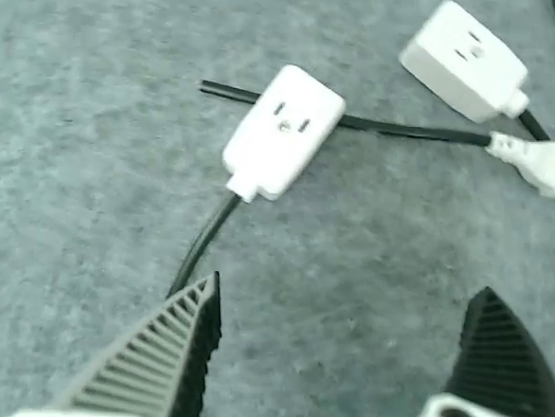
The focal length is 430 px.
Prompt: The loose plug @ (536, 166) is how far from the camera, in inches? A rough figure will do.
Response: 6 inches.

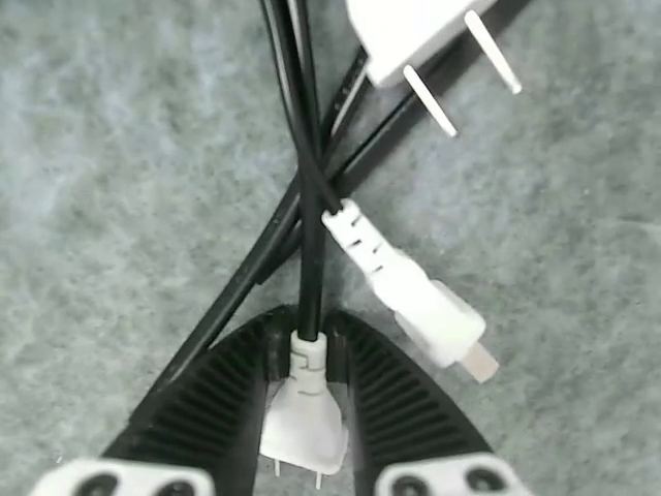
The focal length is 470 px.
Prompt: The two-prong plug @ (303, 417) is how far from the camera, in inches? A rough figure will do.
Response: 5 inches.

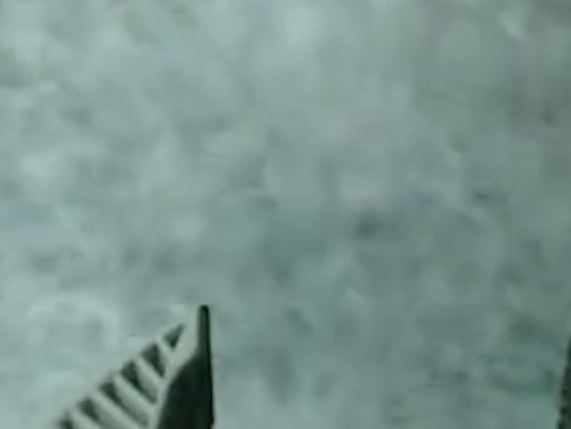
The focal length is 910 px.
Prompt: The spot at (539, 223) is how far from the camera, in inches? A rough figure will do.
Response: 5 inches.

